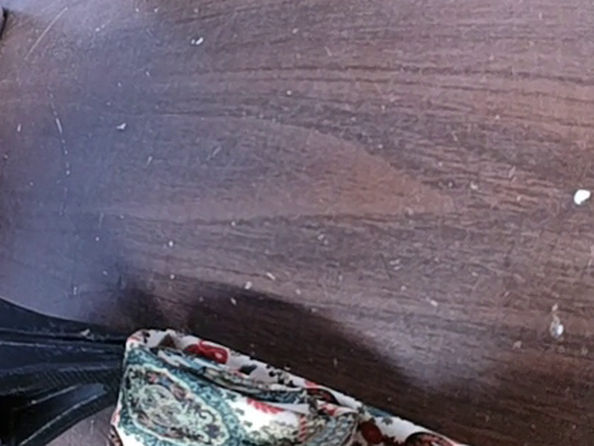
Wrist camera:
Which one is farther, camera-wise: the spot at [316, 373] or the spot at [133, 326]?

The spot at [133, 326]

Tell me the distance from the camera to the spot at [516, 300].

89 millimetres

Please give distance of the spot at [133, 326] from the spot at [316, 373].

75 millimetres

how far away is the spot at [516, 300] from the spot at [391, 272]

29 millimetres

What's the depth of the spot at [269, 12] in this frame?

141 millimetres

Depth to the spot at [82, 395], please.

136 millimetres

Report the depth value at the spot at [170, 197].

154 millimetres

